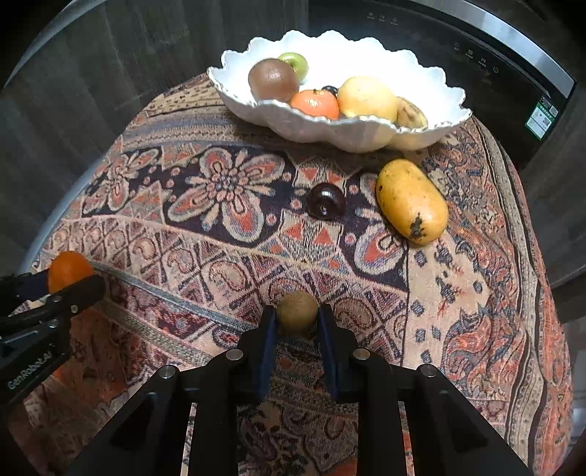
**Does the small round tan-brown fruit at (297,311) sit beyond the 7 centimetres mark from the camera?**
Yes

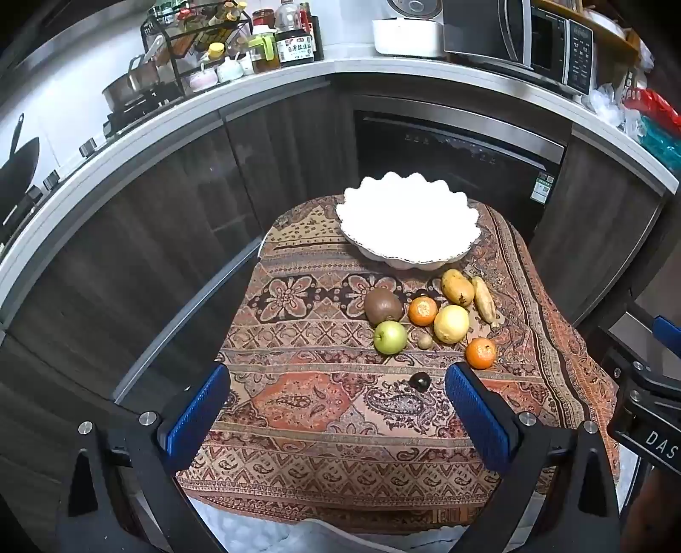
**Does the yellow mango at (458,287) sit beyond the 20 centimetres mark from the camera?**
Yes

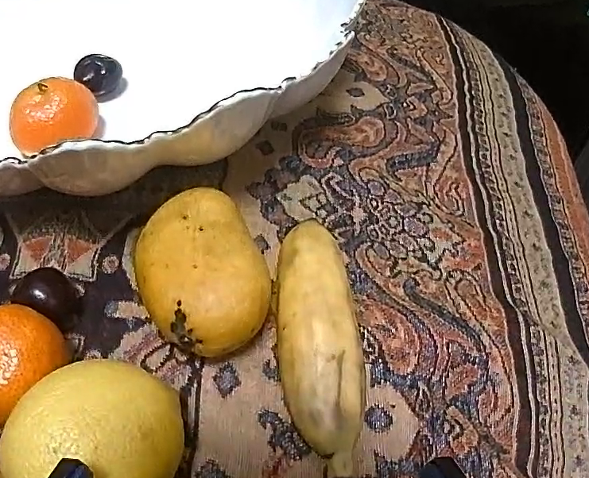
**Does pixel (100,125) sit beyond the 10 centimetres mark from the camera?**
Yes

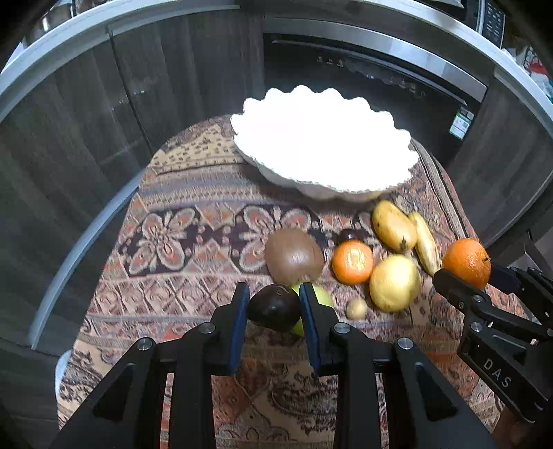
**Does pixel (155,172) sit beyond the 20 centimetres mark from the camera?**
Yes

